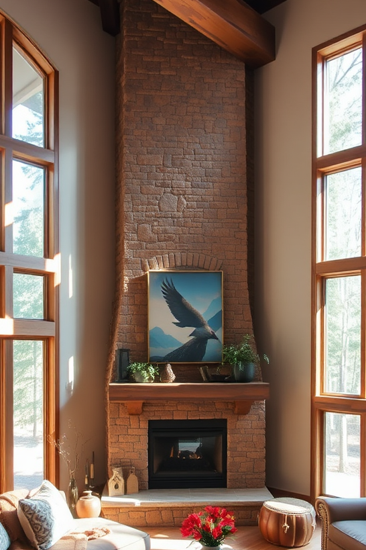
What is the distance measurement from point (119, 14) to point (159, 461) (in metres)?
5.27

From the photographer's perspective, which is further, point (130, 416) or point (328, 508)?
point (130, 416)

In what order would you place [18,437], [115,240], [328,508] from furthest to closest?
[115,240] > [18,437] > [328,508]

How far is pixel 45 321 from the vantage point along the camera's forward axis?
231 inches

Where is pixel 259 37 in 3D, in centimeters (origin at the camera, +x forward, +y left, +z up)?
(653, -87, 266)

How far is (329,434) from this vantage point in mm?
5854

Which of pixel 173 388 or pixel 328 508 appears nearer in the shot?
pixel 328 508

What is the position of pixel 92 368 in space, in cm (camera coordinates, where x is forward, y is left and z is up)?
(625, 106, -111)

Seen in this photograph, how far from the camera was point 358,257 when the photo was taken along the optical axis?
19.2 ft

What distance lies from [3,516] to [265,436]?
342 centimetres

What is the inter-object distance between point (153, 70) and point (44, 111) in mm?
1344

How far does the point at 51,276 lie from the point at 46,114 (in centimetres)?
182

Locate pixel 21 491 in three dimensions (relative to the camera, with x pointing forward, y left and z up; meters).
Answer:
(3.90, 1.23, -1.64)

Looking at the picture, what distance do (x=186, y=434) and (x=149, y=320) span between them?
4.45 feet

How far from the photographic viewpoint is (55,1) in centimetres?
642

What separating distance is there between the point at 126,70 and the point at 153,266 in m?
2.26

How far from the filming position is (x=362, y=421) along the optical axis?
5.57 m

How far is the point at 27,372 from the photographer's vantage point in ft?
18.7

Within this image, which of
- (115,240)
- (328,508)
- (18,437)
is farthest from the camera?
(115,240)

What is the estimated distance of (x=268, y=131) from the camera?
270 inches

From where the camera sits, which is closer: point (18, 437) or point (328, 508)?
point (328, 508)

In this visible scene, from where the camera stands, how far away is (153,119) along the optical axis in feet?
21.4

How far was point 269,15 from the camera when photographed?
698 cm
